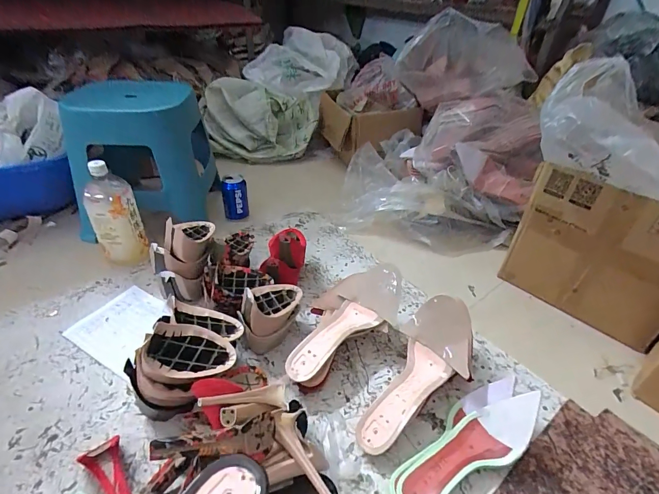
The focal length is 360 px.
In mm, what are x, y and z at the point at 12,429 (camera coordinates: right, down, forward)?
(-457, 264, 526)

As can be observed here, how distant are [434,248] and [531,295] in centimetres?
24.1

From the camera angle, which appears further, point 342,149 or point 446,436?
point 342,149

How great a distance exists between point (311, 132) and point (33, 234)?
87.5 cm

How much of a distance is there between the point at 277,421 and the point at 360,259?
47.8 cm

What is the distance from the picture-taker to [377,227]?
37.79 inches

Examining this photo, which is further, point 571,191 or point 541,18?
point 541,18

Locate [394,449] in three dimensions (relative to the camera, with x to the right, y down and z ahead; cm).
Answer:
(9.5, 29.4, 52.9)

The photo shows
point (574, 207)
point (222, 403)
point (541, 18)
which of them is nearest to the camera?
point (222, 403)

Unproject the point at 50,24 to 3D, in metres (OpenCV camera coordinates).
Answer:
(-0.995, -0.792, 1.298)

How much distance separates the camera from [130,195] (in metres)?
0.759

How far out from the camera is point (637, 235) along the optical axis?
61.6 centimetres

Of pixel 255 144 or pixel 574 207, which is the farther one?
pixel 255 144

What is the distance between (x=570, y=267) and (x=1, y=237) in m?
1.259

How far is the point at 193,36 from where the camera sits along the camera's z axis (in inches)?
65.97

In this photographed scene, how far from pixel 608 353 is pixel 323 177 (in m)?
0.945

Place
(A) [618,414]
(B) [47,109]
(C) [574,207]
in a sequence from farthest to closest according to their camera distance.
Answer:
(B) [47,109]
(C) [574,207]
(A) [618,414]

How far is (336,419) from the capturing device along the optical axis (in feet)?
1.835

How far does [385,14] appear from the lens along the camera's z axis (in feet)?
6.944

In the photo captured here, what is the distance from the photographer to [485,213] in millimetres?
940

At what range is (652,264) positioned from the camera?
0.627 metres

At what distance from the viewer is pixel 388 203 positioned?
3.067 ft

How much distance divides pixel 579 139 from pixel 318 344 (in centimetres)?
52.5
